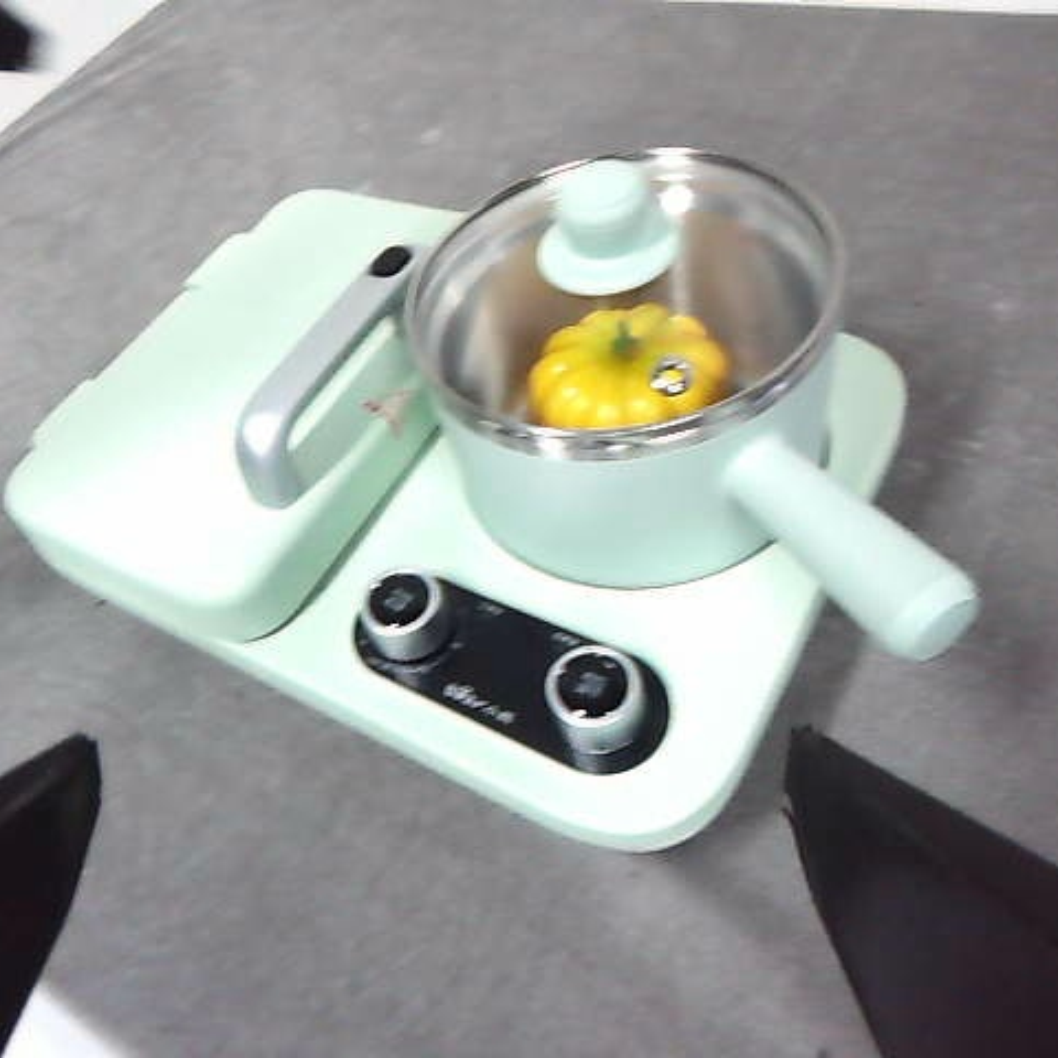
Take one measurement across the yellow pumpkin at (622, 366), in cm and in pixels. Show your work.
Real size ≈ 7.8 cm
Edge pixels: (528, 380), (724, 352)
Apparent size = √((724 - 528)² + (380 - 352)²) = 198 px
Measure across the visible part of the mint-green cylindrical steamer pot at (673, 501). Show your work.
Real size ≈ 14.2 cm
Edge pixels: (477, 513), (829, 379)
Apparent size = √((829 - 477)² + (513 - 379)²) = 377 px
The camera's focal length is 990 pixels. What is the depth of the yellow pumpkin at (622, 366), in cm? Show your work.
Depth = focal length · real size / apparent size = 990 · 7.8 / 198 = 39.0 cm
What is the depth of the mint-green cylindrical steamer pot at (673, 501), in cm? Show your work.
Depth = focal length · real size / apparent size = 990 · 14.2 / 377 = 37.3 cm
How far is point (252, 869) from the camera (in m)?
0.416
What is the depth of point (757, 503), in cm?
33.7
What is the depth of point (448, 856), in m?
0.399
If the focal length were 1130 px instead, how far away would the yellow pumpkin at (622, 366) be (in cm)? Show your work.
Depth = focal length · real size / apparent size = 1130 · 7.8 / 198 = 44.5 cm
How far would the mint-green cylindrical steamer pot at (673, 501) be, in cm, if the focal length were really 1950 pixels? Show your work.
Depth = focal length · real size / apparent size = 1950 · 14.2 / 377 = 73.4 cm
